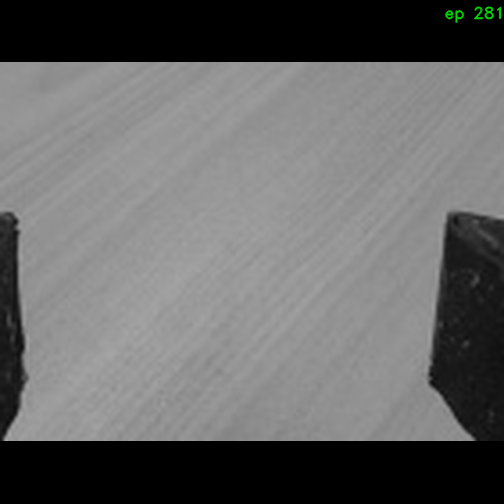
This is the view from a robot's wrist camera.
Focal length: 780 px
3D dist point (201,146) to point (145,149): 0.017 m
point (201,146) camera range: 0.223 m
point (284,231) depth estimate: 0.209 m
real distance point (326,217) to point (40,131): 0.084 m
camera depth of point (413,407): 0.184 m
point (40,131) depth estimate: 0.217 m
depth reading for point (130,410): 0.172 m
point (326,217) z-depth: 0.214 m
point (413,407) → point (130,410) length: 0.064 m
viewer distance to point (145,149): 0.219 m
